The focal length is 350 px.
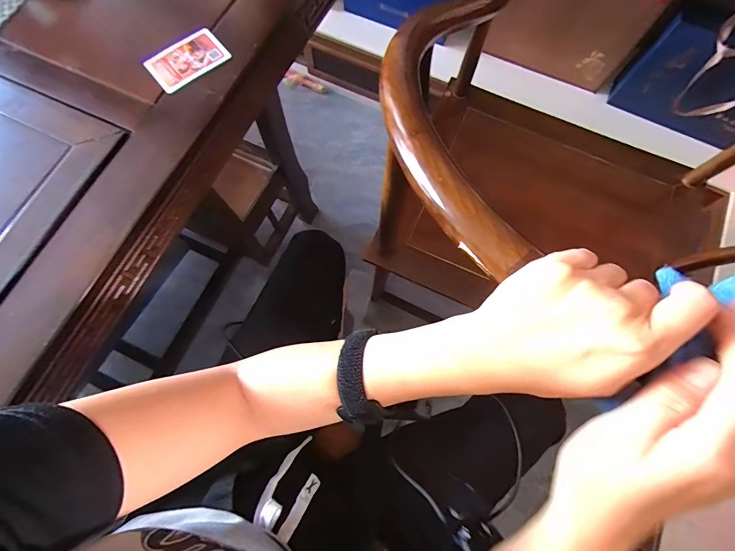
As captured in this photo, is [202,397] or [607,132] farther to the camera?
[607,132]

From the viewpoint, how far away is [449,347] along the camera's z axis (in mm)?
239

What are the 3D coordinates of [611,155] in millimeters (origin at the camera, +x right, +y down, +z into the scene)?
(518, -255, 733)

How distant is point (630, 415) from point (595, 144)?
72.9 cm

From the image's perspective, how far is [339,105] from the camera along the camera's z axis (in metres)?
1.356

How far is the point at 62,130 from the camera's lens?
384 millimetres

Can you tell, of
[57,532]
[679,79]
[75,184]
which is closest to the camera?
[57,532]

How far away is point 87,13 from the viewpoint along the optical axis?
50.2 cm

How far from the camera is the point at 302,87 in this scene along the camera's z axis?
1.238m

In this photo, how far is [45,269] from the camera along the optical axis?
341 millimetres

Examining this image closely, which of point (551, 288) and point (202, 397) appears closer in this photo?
point (551, 288)

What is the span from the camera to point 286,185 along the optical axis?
2.837 feet

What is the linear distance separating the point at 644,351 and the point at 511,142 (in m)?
0.705

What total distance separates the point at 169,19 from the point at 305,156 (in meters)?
0.582

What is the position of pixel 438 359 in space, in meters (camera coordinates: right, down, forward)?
(0.049, 0.058, 0.238)

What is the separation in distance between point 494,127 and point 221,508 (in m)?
0.806

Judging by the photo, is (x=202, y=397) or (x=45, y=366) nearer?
(x=202, y=397)

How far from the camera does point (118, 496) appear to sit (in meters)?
0.193

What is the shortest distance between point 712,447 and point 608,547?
0.086 metres

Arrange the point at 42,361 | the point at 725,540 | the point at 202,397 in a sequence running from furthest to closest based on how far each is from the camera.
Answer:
the point at 725,540
the point at 42,361
the point at 202,397

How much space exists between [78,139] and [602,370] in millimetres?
531

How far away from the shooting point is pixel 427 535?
1.420 ft

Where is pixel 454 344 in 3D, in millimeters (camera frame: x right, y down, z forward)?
(60, 48, 238)
